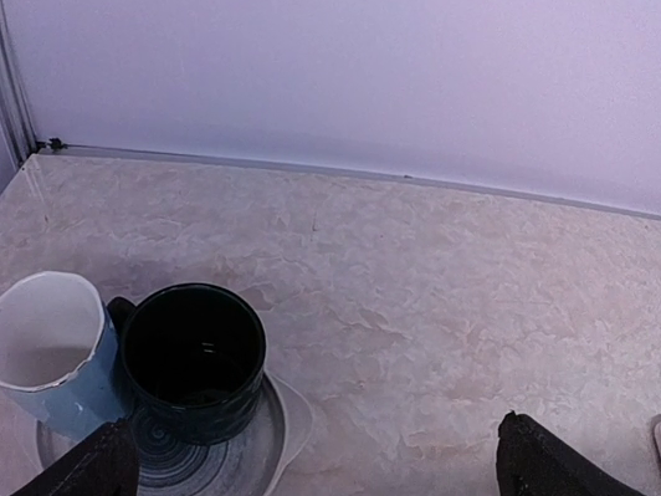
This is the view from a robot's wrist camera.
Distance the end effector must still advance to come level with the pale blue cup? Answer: That'd be 130 mm.
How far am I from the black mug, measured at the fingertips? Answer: It measures 227 mm.
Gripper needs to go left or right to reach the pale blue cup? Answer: Confirmed: left.
